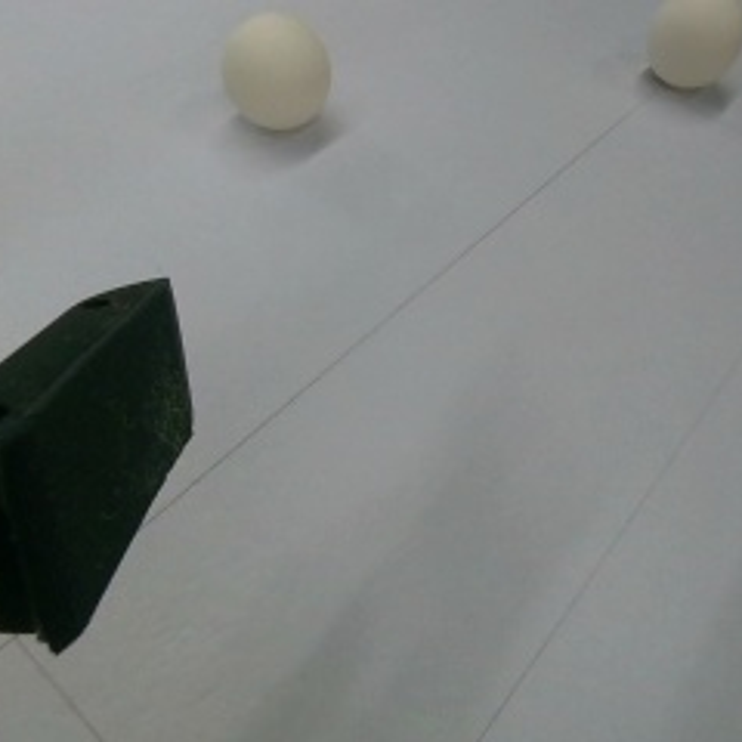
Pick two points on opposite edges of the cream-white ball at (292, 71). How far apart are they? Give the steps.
True size ≈ 3.7 cm
Edges: (224, 71), (329, 71)
Size in the image = 329 - 224 = 105 px
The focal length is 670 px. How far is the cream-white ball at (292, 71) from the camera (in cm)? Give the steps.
Depth = focal length * true size / size in the image = 670 * 3.7 / 105 = 23.6 cm
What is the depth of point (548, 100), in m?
0.286
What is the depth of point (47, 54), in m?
0.274
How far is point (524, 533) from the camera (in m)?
0.170
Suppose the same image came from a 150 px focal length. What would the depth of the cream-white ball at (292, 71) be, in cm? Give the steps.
Depth = focal length * true size / size in the image = 150 * 3.7 / 105 = 5.3 cm
